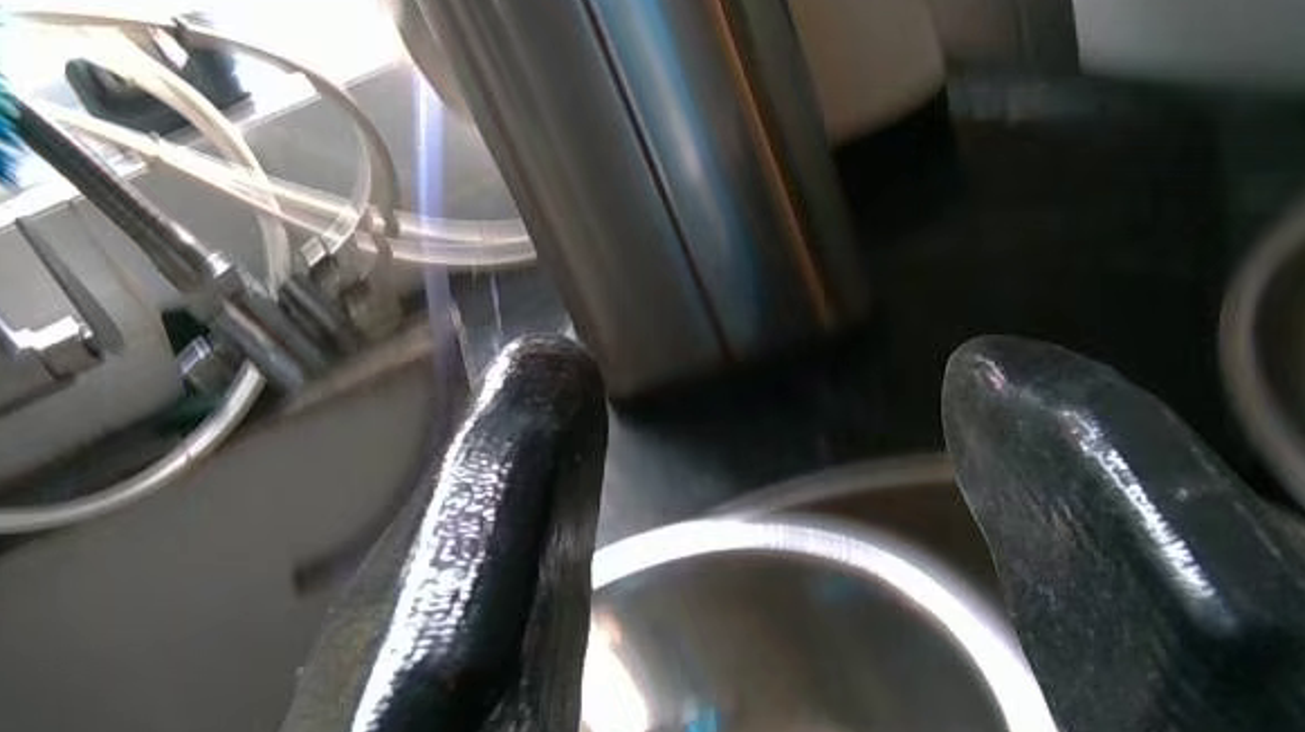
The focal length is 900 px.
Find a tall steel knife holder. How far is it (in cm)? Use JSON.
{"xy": [639, 81], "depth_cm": 28.3}
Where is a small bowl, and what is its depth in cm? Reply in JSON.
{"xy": [794, 688], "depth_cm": 18.0}
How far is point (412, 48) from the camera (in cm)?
37.2
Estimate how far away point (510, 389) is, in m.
0.079
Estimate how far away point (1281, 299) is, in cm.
20.3
